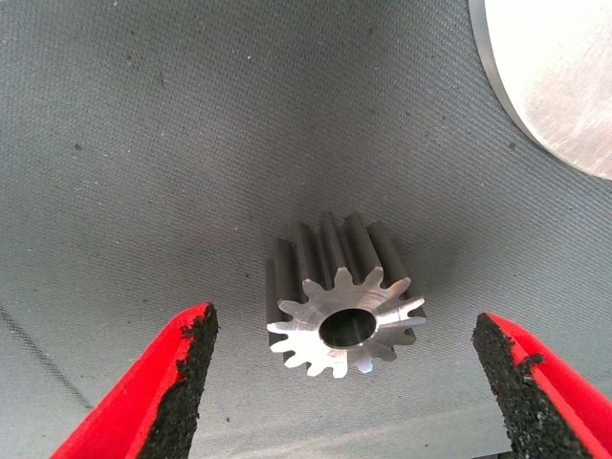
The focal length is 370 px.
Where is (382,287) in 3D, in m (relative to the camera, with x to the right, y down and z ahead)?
(0.017, 0.013, 0.090)

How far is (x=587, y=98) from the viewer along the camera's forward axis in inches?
3.54

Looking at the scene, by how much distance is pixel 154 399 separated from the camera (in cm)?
6.5

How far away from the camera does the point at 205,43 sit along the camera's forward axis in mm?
78

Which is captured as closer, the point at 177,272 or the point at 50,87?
the point at 50,87

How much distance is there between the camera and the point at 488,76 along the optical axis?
88 millimetres

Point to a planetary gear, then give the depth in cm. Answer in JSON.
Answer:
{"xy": [343, 299], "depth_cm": 8.9}

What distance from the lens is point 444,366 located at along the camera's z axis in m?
0.16

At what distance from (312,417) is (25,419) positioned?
11.3 cm

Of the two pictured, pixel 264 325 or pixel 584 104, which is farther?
pixel 264 325

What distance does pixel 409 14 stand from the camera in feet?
0.26

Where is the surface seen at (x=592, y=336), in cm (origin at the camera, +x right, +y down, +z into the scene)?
(12.1, 4.4, 15.8)

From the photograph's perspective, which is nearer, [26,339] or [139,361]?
[139,361]

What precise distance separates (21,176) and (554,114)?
0.13 meters

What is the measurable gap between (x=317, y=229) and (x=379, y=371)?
79 mm

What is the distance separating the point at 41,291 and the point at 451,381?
16.0 centimetres

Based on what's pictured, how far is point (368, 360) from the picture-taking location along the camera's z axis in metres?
0.10

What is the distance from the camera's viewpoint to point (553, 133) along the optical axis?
9.3 cm
